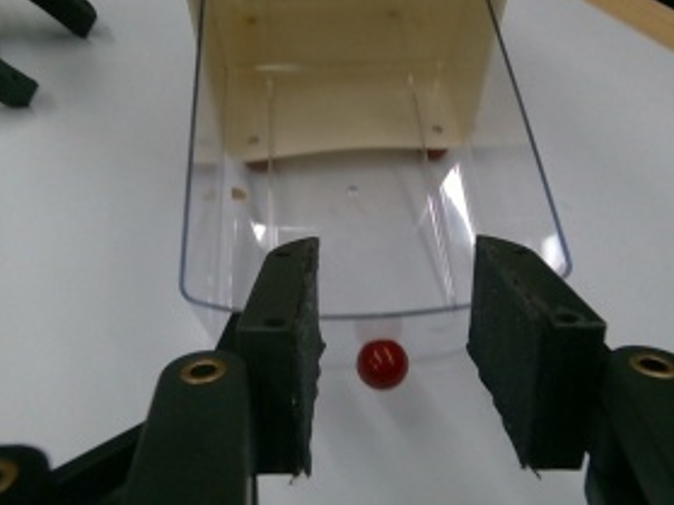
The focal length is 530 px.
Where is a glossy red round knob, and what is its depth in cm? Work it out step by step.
Pixel: (382, 361)
Edges: (358, 363), (407, 363)
Span in pixels = 407 - 358 = 49 px
Real span ≈ 1.6 cm
Depth = focal length · real span / span in pixels = 530 · 1.6 / 49 = 17.3 cm
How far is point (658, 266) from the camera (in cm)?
24.4
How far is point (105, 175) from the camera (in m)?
0.271
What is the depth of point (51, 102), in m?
0.308
